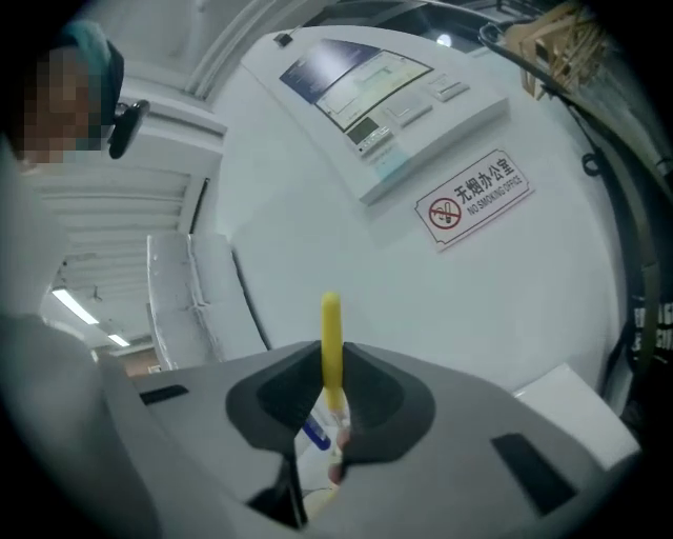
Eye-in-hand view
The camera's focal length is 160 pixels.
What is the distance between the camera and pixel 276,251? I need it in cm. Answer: approx. 53.6 centimeters
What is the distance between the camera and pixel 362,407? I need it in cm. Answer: approx. 7.5 centimeters
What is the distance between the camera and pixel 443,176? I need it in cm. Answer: approx. 27.0 centimeters
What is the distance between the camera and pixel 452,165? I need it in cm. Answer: approx. 25.7 centimeters
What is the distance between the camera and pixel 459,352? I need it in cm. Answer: approx. 26.2 centimeters
